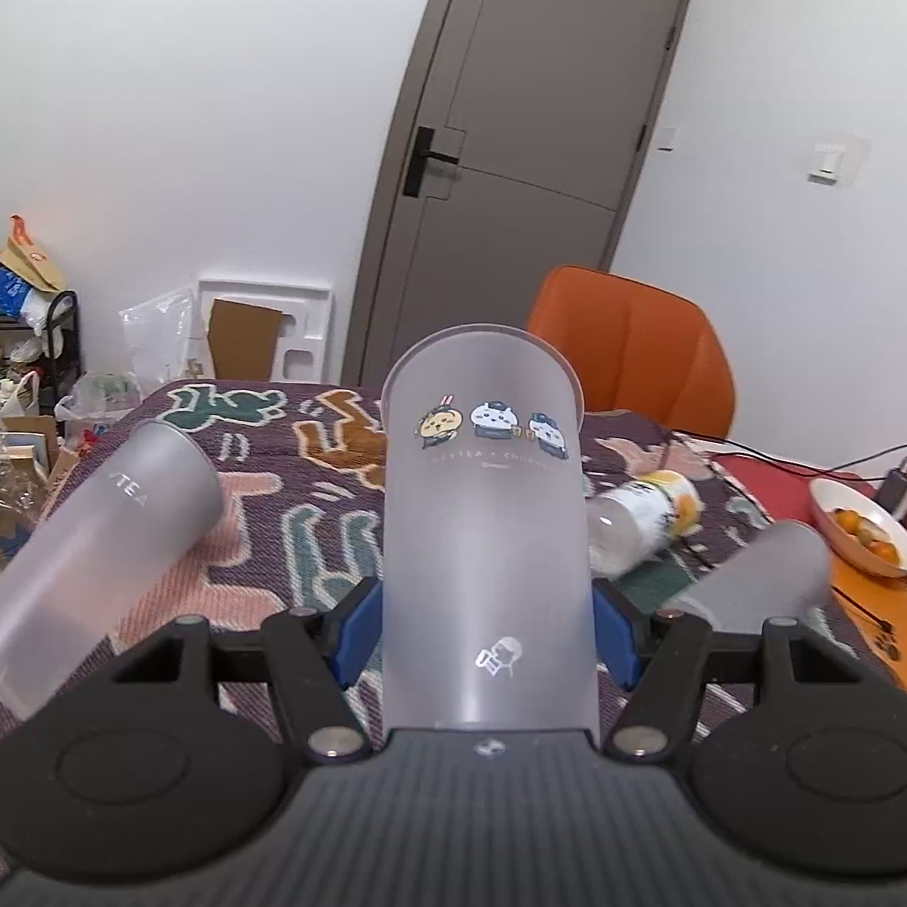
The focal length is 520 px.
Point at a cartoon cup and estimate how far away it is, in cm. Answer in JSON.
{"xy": [488, 621], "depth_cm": 11.3}
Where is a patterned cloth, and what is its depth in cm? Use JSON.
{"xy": [298, 455], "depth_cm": 42.3}
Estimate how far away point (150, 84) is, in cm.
100.4
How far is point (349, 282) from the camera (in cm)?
160.5
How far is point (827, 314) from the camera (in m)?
0.96
